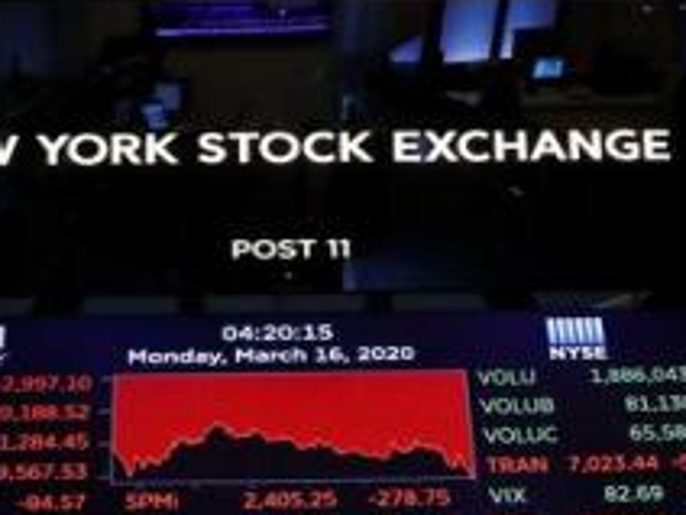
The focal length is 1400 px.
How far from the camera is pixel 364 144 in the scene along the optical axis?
4119 millimetres

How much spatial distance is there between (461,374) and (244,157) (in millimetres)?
943

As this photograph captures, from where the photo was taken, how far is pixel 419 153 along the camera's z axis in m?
4.11

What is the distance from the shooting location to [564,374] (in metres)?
3.67

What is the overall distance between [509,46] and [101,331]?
5.20ft

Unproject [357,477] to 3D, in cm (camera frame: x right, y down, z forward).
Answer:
(3, 54, 344)

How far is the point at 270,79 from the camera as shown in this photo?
4.26 m

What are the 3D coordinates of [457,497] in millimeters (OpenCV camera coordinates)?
(275, 576, 3414)

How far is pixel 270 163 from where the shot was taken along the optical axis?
4078 mm

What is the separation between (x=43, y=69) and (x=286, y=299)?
1.08m

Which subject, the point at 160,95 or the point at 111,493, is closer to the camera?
the point at 111,493

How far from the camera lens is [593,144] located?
13.6ft

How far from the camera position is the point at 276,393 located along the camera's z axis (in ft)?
11.8

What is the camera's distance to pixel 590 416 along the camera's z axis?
3.59 m

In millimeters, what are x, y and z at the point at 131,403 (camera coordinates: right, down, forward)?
(-539, 368, 3543)

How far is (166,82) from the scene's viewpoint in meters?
4.22

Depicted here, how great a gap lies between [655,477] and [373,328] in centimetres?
81

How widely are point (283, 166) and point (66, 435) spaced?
3.46ft

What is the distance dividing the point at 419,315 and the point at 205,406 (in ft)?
2.11
